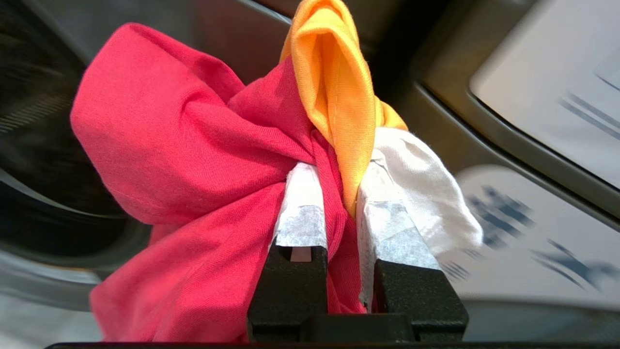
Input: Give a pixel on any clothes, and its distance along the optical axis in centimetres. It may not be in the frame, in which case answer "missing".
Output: (x=204, y=160), 12.4 centimetres
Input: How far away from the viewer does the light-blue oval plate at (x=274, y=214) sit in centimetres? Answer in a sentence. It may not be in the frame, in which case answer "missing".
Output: missing
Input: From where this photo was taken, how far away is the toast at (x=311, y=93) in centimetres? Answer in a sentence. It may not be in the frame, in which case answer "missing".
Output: missing
